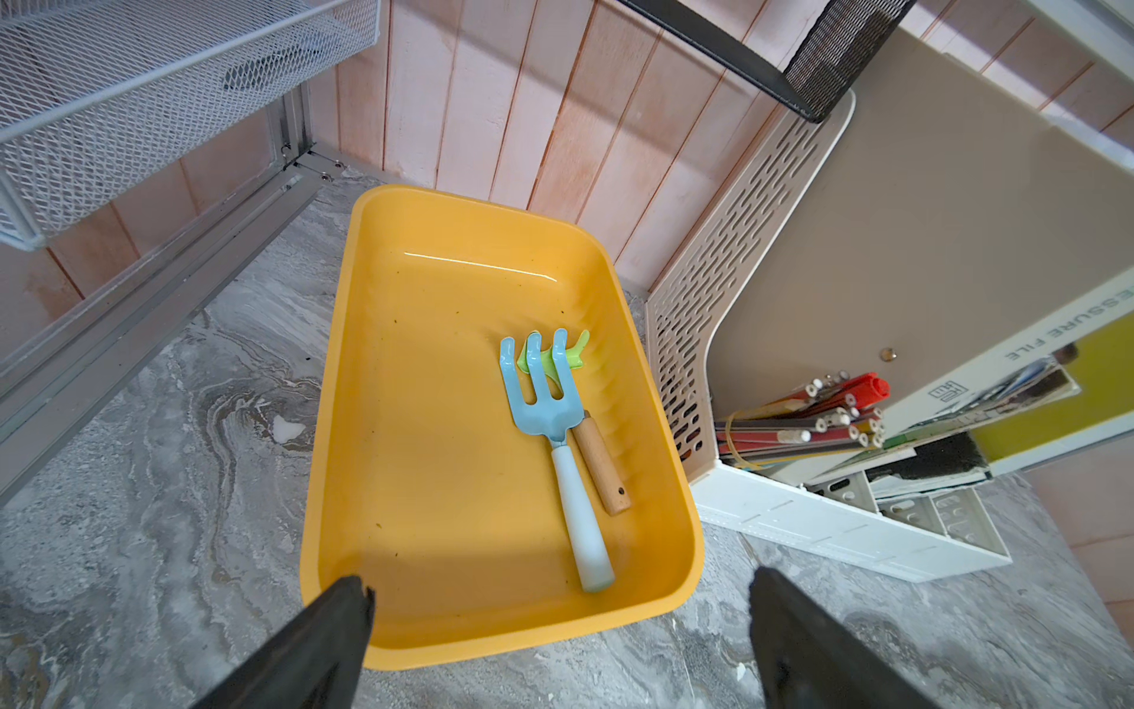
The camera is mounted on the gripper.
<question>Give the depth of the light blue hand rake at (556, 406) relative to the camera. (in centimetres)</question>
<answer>About 35.6cm</answer>
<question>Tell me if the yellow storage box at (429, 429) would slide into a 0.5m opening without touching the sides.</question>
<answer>Yes</answer>
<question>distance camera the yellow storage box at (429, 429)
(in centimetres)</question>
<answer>About 31.9cm</answer>
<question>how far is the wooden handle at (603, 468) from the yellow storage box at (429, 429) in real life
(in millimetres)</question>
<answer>About 146mm</answer>
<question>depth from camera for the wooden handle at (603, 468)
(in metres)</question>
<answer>About 0.334m</answer>
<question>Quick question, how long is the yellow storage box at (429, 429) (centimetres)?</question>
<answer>About 34.8cm</answer>
